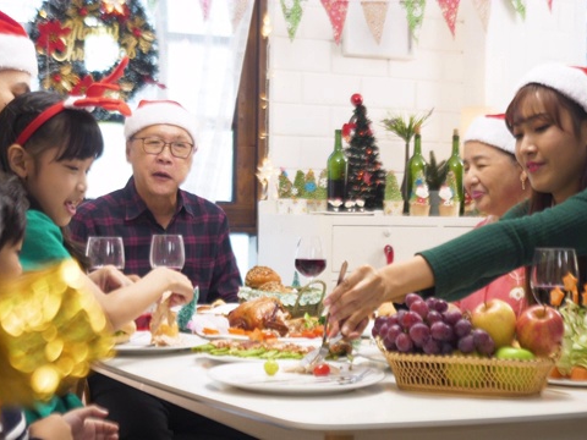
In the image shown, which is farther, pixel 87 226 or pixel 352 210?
pixel 352 210

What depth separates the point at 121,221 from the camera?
3335mm

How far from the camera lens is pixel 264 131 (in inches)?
200

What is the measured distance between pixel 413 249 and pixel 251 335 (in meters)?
2.75

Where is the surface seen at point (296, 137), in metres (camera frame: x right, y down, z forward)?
(0.02, -0.49, 5.08)

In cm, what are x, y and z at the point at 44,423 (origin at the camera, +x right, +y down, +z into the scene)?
(-32, 26, 108)

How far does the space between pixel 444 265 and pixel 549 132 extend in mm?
638

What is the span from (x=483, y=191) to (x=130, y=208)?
139 cm

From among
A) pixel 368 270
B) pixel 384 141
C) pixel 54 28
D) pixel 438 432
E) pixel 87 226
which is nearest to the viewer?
pixel 438 432

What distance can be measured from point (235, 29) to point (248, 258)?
53.8 inches

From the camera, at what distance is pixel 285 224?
15.2 feet

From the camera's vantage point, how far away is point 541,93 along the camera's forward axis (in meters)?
2.22

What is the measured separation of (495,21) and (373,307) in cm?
401

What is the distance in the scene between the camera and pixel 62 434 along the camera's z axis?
1.10m

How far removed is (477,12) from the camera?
520cm

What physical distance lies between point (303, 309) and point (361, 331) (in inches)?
29.9

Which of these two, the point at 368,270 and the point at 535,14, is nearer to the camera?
the point at 368,270

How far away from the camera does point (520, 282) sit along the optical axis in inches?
103

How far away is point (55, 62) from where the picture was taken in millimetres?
4495

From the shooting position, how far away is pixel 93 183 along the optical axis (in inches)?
183

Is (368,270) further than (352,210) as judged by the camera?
No

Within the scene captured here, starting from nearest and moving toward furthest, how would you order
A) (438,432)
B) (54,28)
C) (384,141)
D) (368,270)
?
(438,432) < (368,270) < (54,28) < (384,141)

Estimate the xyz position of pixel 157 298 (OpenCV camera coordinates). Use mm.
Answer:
(-318, 184, 1970)
